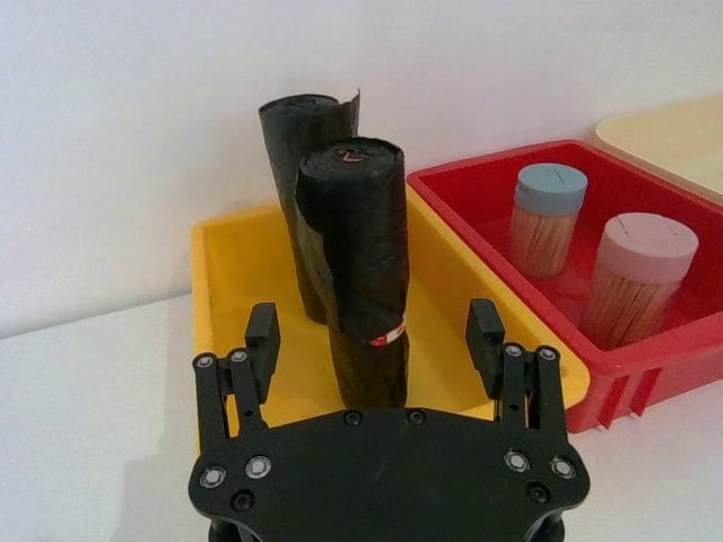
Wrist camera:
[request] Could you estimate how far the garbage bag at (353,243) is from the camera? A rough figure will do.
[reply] 19cm.
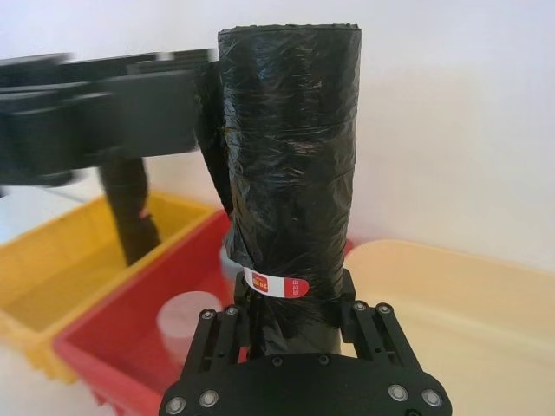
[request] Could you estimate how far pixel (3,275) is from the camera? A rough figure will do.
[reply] 39cm.
